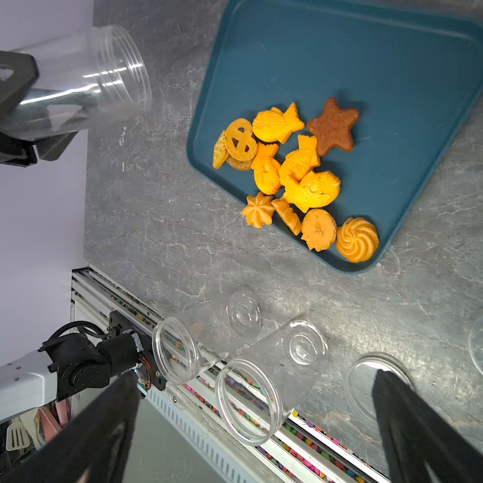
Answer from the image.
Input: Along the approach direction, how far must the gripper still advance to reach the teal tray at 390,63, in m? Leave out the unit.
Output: 0.229
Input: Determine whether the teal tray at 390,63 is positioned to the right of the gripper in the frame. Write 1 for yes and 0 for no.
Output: 1
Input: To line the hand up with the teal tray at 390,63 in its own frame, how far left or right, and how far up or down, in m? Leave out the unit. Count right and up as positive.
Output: 0.122, 0.109
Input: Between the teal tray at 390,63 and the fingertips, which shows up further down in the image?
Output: the fingertips
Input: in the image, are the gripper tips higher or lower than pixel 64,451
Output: higher
